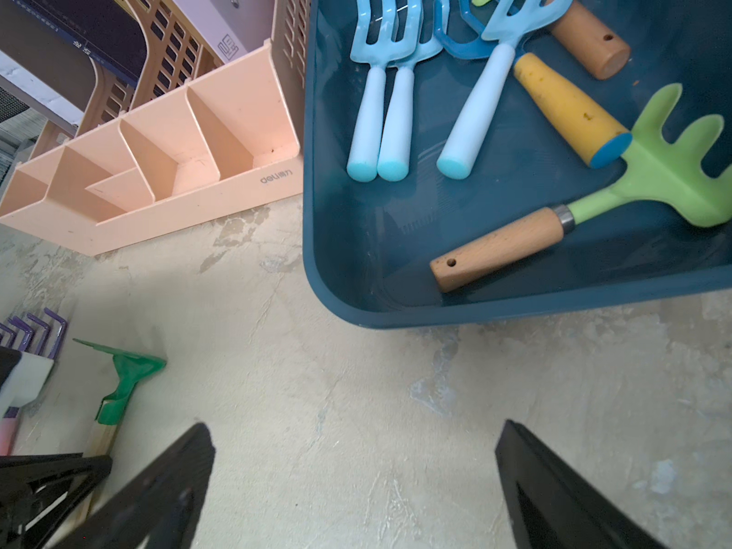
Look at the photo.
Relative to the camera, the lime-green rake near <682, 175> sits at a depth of 0.182m.
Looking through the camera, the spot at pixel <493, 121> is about 0.248m away.
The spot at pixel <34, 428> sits 0.316m from the camera.
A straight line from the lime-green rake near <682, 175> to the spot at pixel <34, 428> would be 0.588m long.
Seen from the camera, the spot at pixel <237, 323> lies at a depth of 0.273m.
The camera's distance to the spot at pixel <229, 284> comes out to 0.292m.
